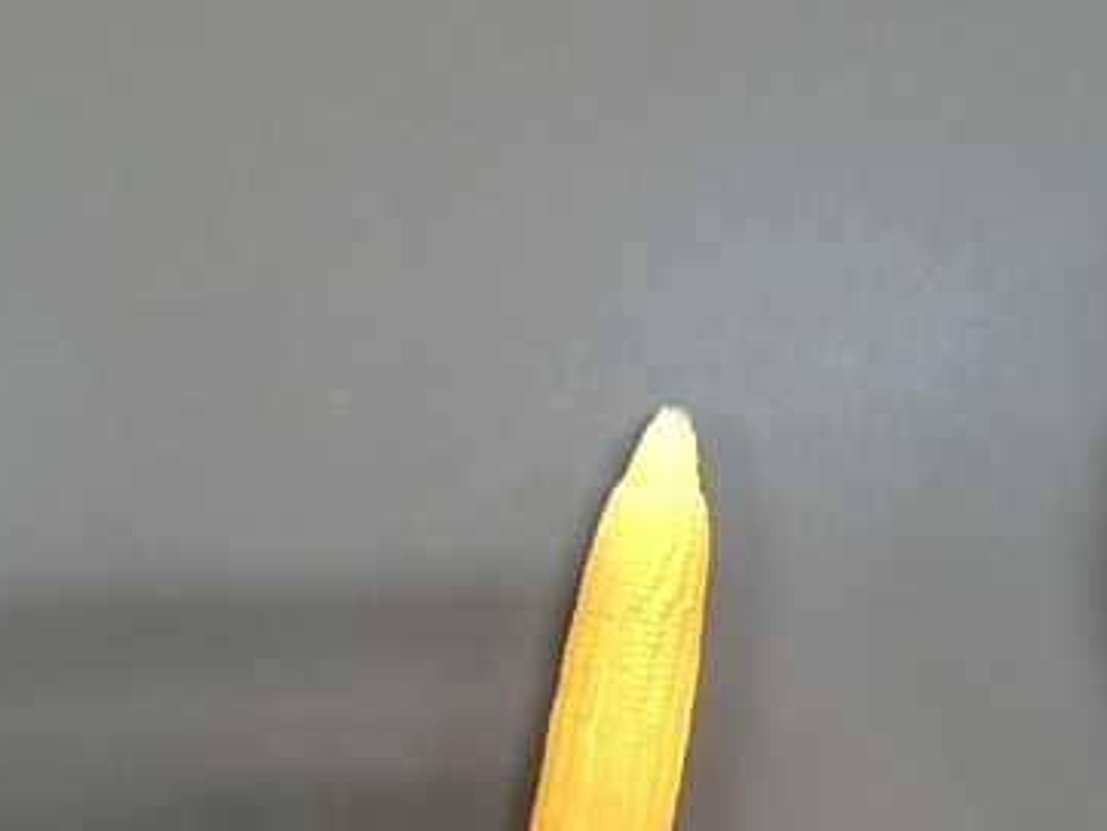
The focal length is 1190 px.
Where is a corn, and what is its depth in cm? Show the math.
Position in the image: (624, 685)
Edge pixels: (557, 681), (693, 706)
Size in pixels = sqrt((693 - 557)^2 + (706 - 681)^2) = 138 px
True size: about 4.8 cm
Depth = focal length * true size / size in pixels = 1190 * 4.8 / 138 = 41.4 cm
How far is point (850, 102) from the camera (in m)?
0.423
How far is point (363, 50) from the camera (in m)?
0.424
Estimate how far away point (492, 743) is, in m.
0.452
